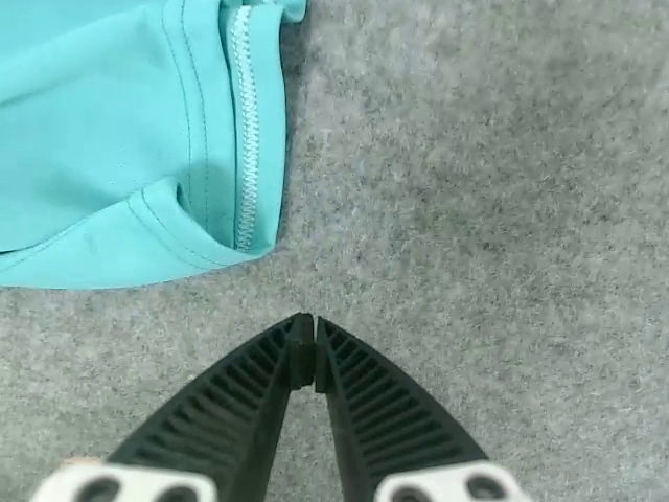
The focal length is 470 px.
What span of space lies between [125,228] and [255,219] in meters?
0.047

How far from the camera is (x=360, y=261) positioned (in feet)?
0.655

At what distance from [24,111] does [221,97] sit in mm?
73

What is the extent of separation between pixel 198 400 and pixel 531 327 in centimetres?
16.3

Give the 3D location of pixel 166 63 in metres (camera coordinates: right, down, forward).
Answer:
(-0.063, -0.067, 0.168)

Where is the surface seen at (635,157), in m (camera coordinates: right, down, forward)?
(0.126, -0.041, 0.204)

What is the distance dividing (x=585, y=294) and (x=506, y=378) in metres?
0.052

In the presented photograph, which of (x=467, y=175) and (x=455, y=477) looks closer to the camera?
(x=455, y=477)

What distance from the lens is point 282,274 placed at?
7.74 inches

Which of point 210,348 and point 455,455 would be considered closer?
point 455,455

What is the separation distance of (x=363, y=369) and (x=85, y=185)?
5.32 inches

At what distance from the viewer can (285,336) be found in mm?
124

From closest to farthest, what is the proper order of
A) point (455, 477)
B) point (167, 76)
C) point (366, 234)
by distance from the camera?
1. point (455, 477)
2. point (167, 76)
3. point (366, 234)

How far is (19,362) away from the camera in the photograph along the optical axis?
0.194m

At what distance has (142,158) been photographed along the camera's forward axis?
0.182 metres

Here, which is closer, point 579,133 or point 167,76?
point 167,76

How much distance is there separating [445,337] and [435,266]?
0.033 m

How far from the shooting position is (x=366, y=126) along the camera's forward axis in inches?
7.55

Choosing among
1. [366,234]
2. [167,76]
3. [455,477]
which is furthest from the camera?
[366,234]

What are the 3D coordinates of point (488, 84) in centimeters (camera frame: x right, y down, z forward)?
(5.9, -6.8, 19.4)

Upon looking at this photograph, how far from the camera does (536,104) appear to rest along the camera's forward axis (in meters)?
0.197

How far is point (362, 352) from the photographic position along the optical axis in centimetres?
11.6

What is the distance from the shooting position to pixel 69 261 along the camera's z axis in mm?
171
